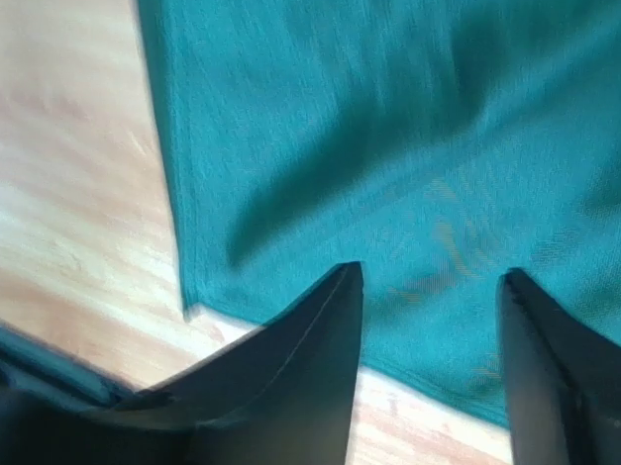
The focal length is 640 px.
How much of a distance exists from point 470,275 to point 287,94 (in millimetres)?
88

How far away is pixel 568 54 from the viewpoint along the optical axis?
6.31 inches

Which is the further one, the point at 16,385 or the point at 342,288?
the point at 16,385

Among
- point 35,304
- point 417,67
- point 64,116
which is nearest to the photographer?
point 417,67

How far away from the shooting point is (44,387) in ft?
1.470

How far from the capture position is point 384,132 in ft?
0.677

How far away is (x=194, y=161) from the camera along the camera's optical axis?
0.866 ft

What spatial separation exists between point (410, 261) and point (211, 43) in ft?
0.338

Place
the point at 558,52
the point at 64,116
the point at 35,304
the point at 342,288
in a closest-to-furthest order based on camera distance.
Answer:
the point at 342,288 → the point at 558,52 → the point at 64,116 → the point at 35,304

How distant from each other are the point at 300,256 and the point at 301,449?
0.174 m

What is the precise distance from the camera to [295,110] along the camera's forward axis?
0.730 feet

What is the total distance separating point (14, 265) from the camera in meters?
0.390

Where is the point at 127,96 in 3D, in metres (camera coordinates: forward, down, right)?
(0.266, -0.054, -0.070)

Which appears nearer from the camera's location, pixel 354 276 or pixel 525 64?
pixel 354 276

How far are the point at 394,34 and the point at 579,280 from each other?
9.6 cm

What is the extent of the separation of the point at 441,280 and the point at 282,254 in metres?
0.069

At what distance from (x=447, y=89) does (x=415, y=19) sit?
22mm

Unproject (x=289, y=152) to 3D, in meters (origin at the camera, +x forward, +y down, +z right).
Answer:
(0.234, -0.029, -0.006)

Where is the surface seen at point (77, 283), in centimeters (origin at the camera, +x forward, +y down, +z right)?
(36.3, 2.6, -11.9)

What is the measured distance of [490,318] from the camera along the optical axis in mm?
221

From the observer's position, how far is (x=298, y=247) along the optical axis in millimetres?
256

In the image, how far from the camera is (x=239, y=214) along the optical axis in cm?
26.6

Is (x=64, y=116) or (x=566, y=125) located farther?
(x=64, y=116)
